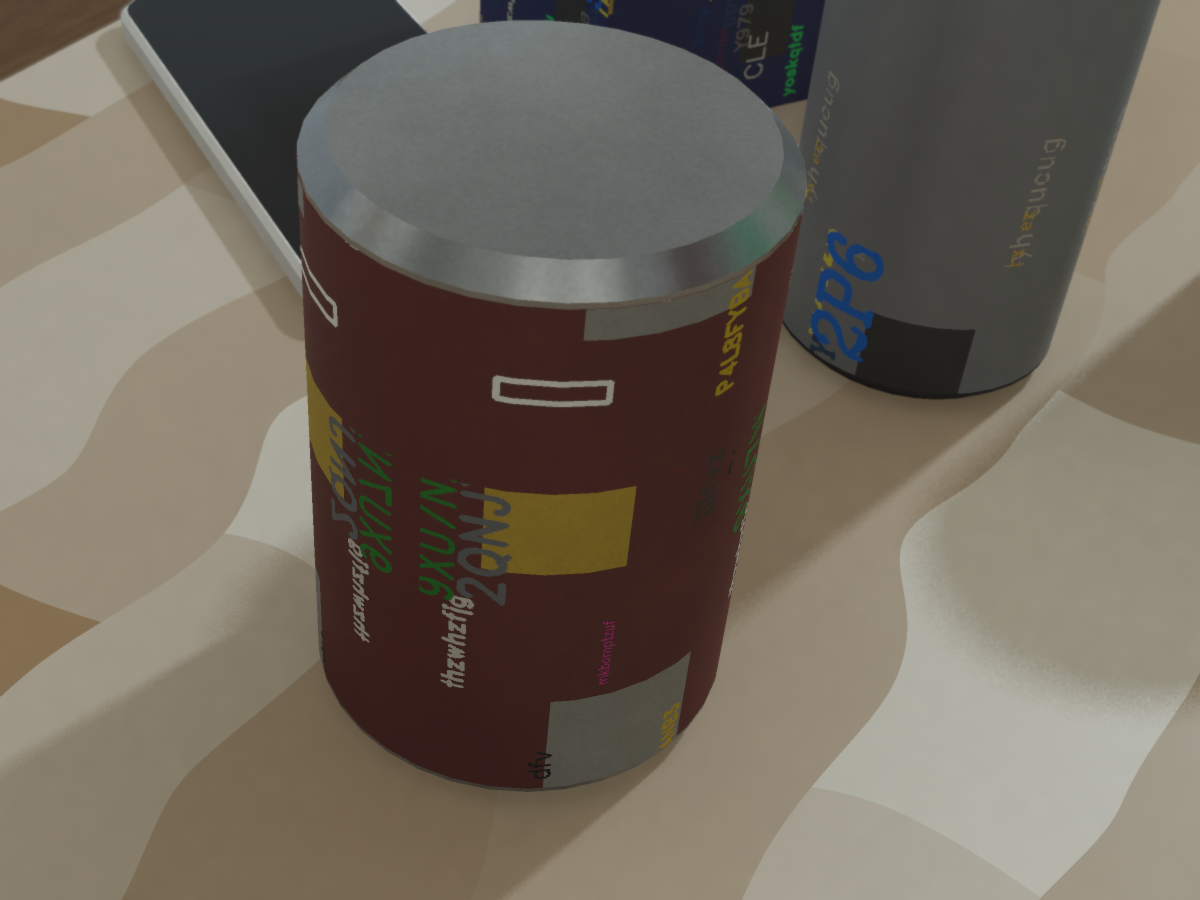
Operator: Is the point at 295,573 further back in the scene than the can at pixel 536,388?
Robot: Yes
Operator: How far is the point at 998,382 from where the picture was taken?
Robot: 37.6 cm
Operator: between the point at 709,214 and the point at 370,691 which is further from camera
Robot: The point at 370,691
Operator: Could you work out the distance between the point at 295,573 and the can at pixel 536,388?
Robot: 11.4 cm
